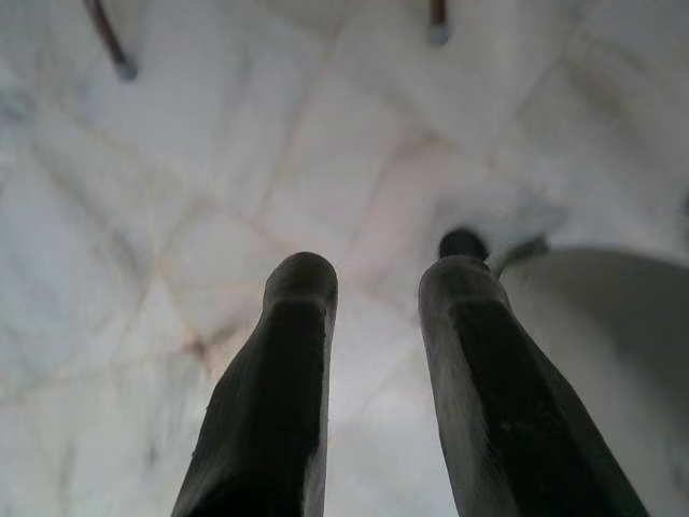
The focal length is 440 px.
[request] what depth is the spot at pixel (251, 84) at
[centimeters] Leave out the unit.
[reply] 62.5
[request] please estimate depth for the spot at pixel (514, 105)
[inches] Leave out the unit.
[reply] 22.6
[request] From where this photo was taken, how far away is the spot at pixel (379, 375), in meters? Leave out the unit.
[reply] 0.643
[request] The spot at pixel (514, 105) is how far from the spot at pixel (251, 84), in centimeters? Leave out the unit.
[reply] 36.2
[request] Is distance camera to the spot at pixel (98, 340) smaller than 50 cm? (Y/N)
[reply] N
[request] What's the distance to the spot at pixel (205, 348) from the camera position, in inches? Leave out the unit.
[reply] 26.5
